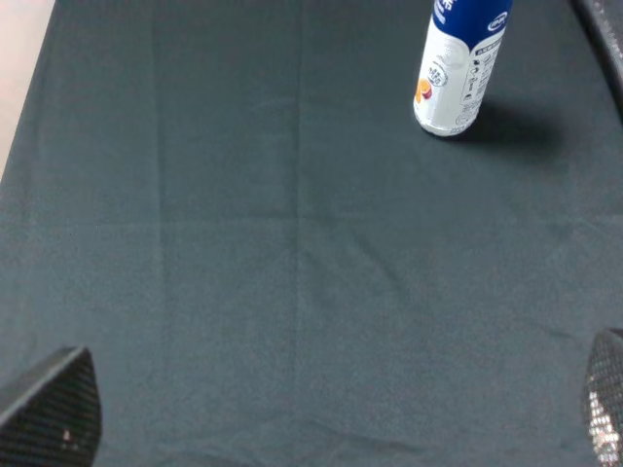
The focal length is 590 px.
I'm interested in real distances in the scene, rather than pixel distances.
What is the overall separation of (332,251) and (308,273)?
0.96 inches

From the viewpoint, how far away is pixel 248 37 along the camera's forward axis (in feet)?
1.701

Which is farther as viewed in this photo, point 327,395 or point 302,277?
point 302,277

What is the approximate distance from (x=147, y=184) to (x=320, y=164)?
132 millimetres

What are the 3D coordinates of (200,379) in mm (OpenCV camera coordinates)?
(-71, 96, 380)

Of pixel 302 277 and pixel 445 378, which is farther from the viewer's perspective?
pixel 302 277

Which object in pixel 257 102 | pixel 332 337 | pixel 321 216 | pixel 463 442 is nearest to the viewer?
pixel 463 442

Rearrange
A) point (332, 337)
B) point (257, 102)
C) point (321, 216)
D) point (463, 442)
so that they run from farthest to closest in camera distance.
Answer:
point (257, 102), point (321, 216), point (332, 337), point (463, 442)

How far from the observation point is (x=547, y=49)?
0.508 meters

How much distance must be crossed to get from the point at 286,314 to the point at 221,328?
0.044 m

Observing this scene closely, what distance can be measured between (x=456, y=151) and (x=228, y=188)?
0.582ft

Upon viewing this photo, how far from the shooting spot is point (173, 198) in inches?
17.40

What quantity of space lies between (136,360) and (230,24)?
30.4 cm

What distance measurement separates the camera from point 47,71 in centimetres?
50.1

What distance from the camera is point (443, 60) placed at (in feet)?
1.307

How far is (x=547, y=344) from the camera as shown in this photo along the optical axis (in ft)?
1.274

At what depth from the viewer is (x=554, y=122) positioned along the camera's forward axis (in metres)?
0.471

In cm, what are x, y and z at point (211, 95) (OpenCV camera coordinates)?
(-8.1, -11.0, 48.8)

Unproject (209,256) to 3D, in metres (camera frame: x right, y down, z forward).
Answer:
(-0.072, 0.019, 0.420)

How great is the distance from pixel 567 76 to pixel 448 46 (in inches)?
6.42

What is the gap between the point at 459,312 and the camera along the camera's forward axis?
1.309 feet

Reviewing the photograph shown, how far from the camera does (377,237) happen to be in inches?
16.75
